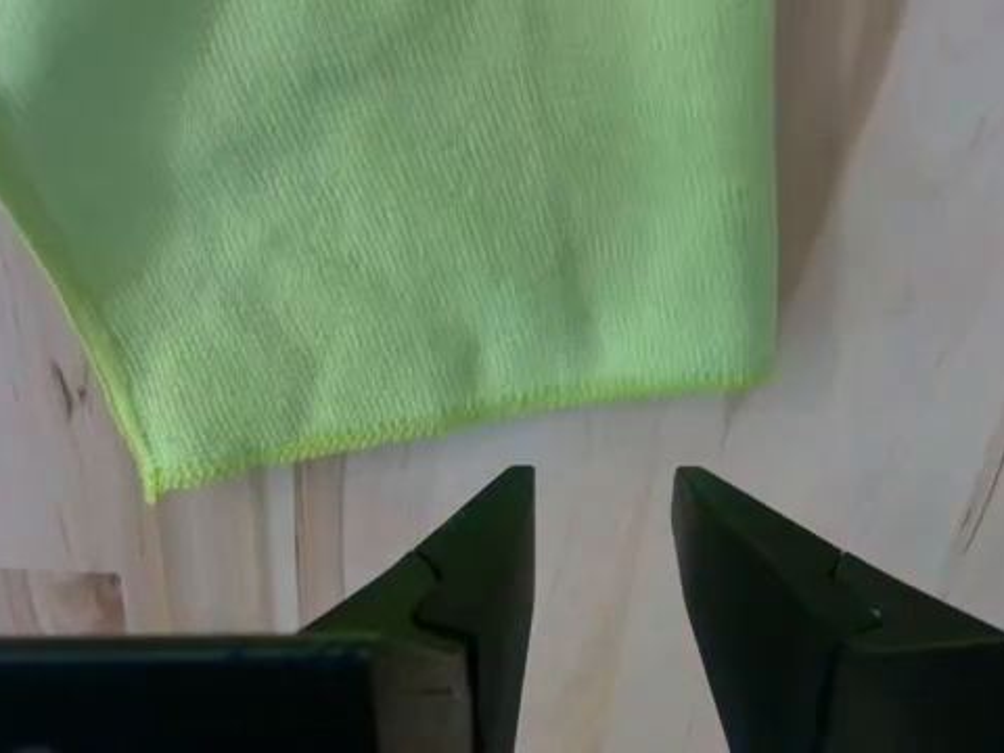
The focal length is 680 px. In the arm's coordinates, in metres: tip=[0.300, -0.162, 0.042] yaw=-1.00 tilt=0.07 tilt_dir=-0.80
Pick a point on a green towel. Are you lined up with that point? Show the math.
Green towel: pixel (392, 216)
Spot straight below the gripper: (579, 386)
Gap right in the image ≈ -0.041 m
Gap up in the image ≈ 0.040 m
Image right, in the arm's axes = (cos(yaw), sin(yaw)) = (cos(-1.00), sin(-1.00)) = (0.540, -0.841)
Image up, in the arm's axes = (-sin(yaw), cos(yaw)) = (0.841, 0.540)
Move = gap right × image right + gap up × image up = -0.041 × (0.540, -0.841) + 0.040 × (0.841, 0.540) = (0.011, 0.056) m
Target = tip + move = (0.300, -0.162) + (0.011, 0.056) = (0.311, -0.106) m
Distance to move = √(0.011² + 0.056²) = 0.057 m
Lined up (within 0.02 m)? 0.057 ≥ 0.02, so no
